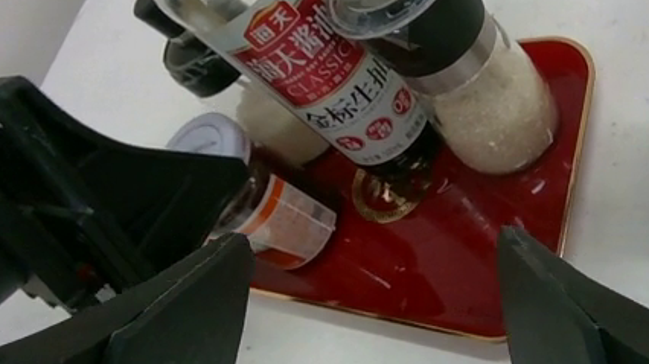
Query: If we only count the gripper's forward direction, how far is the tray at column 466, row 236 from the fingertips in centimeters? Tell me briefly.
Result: The tray at column 466, row 236: 9.5 cm.
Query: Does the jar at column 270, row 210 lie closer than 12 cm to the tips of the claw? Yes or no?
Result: No
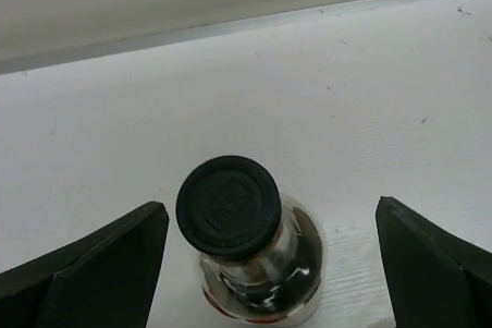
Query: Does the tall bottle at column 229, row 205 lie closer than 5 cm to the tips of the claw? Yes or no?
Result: Yes
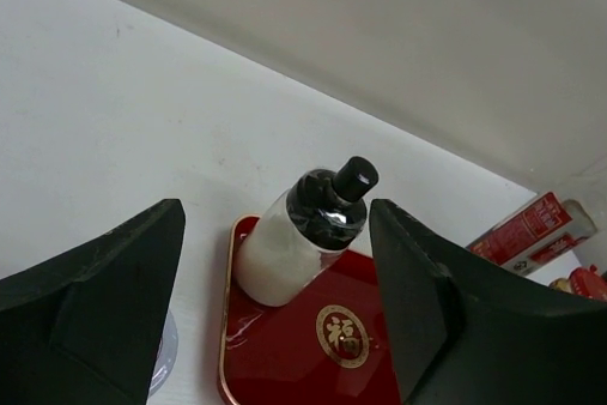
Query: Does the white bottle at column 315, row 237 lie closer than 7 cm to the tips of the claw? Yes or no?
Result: No
